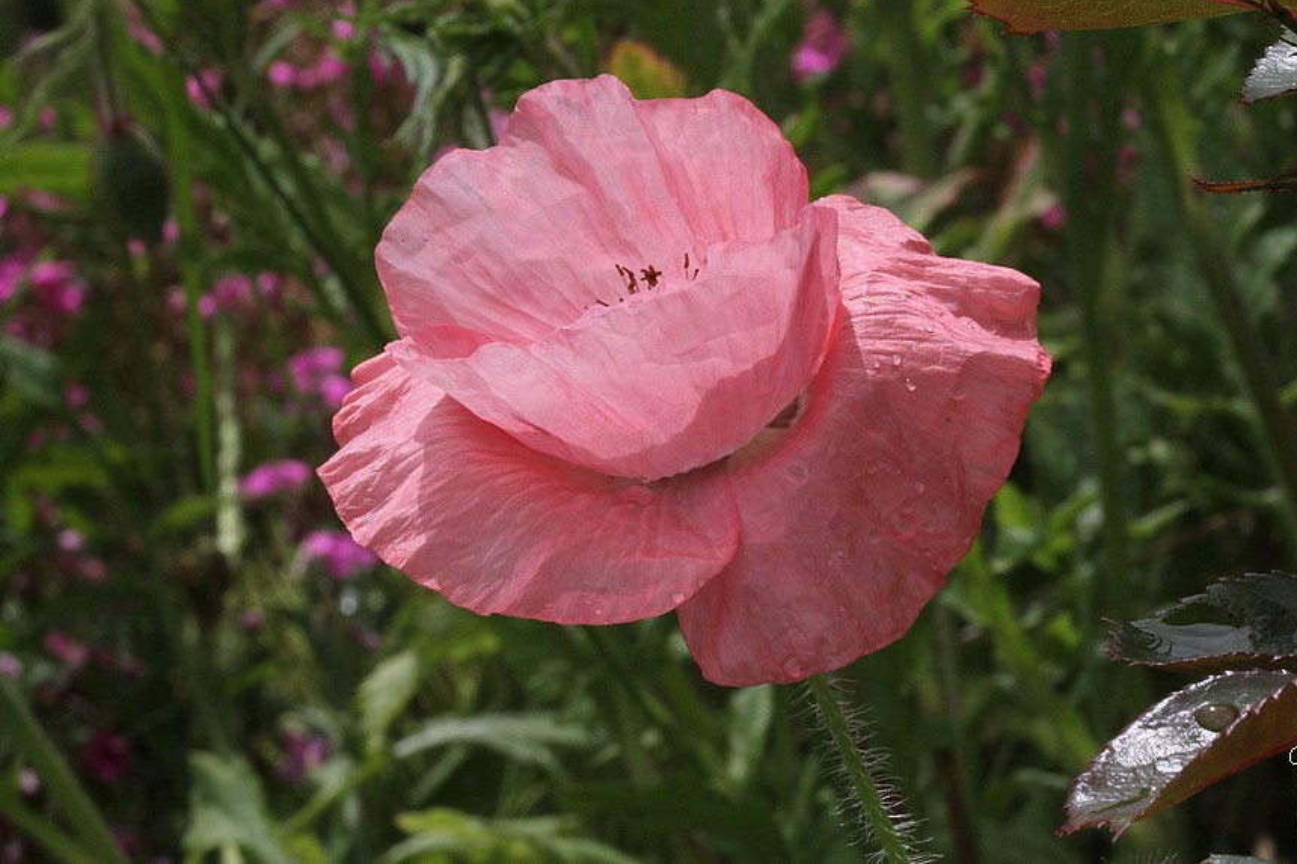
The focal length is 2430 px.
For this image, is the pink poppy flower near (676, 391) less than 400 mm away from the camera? yes
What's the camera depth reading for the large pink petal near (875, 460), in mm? 257 mm
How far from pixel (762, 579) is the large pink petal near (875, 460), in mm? 18 mm
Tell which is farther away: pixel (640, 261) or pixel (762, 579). pixel (640, 261)
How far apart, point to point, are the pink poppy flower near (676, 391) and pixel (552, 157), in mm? 40 mm
